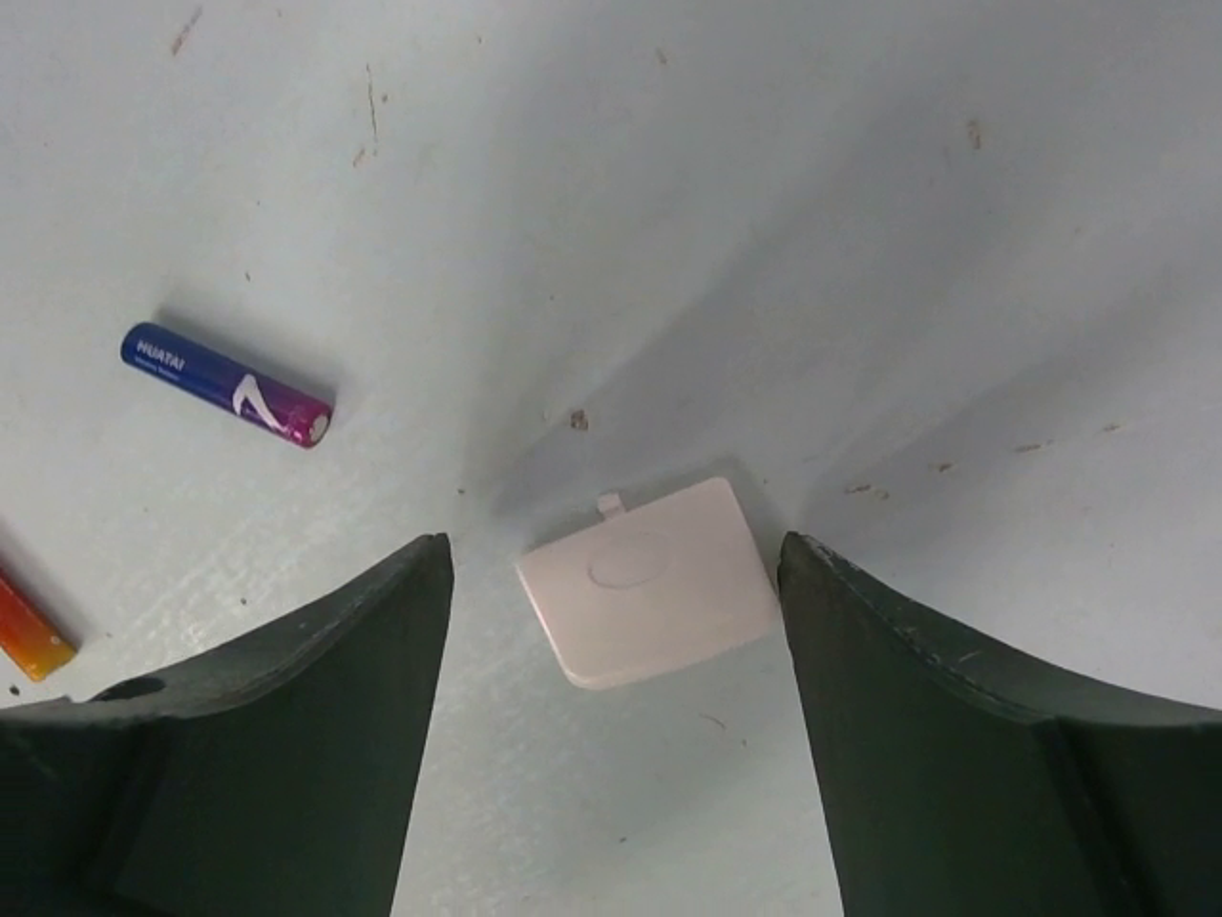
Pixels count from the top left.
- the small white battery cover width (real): 4.9 cm
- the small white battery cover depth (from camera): 15.8 cm
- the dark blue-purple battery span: 4.4 cm
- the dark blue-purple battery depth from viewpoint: 15.2 cm
